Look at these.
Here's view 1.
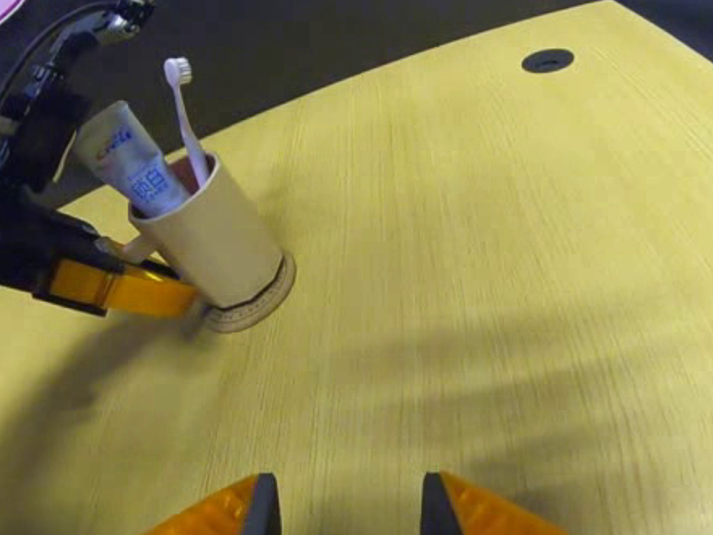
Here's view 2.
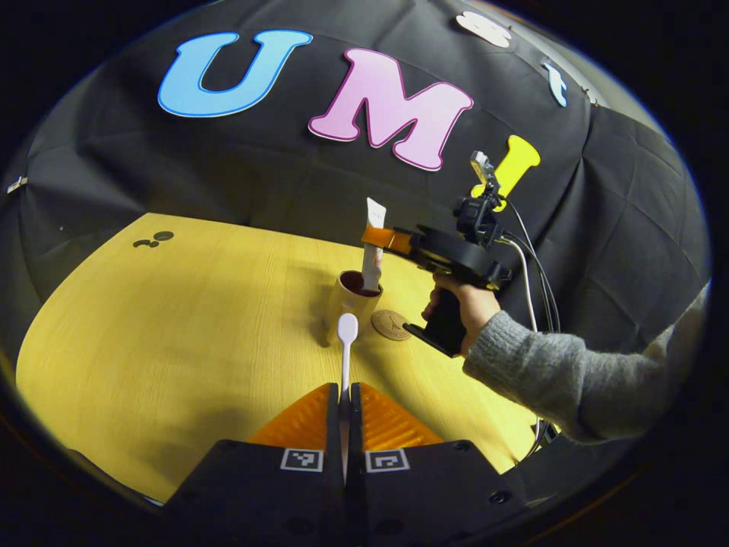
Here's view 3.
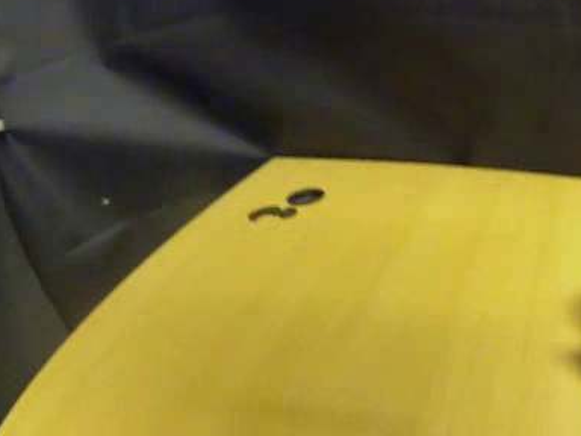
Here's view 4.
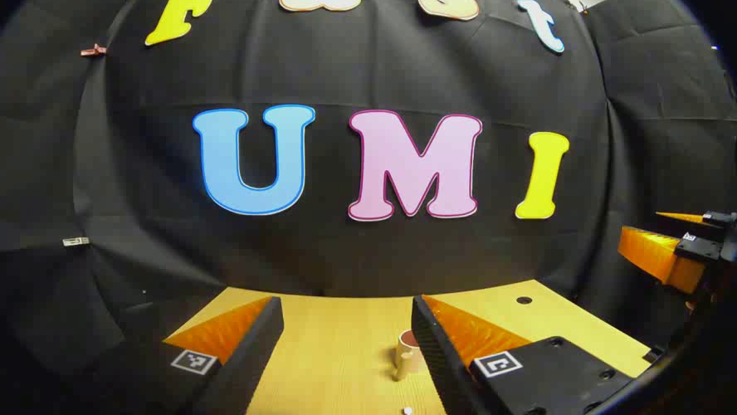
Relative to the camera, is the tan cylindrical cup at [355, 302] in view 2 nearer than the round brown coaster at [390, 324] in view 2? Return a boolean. True
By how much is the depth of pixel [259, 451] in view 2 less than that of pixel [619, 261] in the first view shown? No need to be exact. 216 mm
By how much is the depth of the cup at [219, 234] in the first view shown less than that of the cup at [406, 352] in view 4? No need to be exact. 72 mm
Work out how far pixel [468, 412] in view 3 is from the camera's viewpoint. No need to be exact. ~292 mm
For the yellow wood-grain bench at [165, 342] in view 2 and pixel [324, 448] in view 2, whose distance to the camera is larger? The yellow wood-grain bench at [165, 342] in view 2
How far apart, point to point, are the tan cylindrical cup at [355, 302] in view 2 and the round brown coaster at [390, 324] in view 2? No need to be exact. ~146 mm
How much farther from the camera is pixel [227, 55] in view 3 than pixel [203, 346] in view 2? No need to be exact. 387 mm
